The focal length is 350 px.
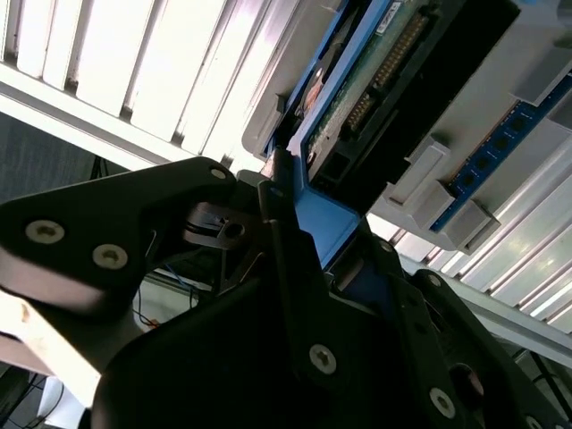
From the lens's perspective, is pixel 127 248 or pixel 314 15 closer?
pixel 127 248

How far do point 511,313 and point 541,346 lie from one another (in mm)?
66

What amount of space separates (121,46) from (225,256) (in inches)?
7.68

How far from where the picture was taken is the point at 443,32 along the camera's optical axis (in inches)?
3.66

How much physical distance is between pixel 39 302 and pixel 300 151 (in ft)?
0.347

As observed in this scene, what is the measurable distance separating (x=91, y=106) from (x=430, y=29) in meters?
0.239

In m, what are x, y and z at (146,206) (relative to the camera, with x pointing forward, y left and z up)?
(0.084, 0.033, 0.002)

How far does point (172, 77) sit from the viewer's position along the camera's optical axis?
0.789 feet

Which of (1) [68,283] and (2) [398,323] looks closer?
(1) [68,283]

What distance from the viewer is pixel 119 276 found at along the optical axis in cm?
6.6

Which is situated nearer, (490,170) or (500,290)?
(490,170)

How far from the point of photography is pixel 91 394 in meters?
0.062

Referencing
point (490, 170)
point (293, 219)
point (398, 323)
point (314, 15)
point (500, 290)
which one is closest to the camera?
point (398, 323)

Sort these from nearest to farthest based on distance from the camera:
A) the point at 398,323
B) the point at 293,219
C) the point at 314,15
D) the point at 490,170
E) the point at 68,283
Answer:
the point at 68,283
the point at 398,323
the point at 293,219
the point at 314,15
the point at 490,170

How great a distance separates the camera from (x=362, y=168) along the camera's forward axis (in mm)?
115

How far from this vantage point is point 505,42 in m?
0.221

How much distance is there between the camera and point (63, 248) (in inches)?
2.56

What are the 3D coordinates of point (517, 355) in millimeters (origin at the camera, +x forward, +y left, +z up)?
(1392, -923, -569)

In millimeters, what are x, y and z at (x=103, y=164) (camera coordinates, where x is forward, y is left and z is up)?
(1065, 550, 144)

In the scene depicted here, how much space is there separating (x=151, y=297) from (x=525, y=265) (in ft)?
3.856

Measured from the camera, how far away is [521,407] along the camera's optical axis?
0.080 meters

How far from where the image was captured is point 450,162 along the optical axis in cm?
26.0

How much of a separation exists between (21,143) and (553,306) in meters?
1.373
